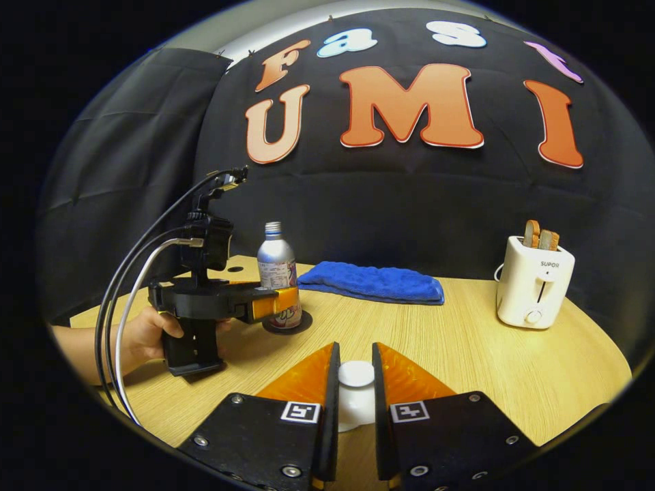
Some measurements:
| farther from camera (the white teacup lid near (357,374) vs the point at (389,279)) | the point at (389,279) |
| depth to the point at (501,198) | 387 millimeters |
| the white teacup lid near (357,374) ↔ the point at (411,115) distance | 602 millimeters |
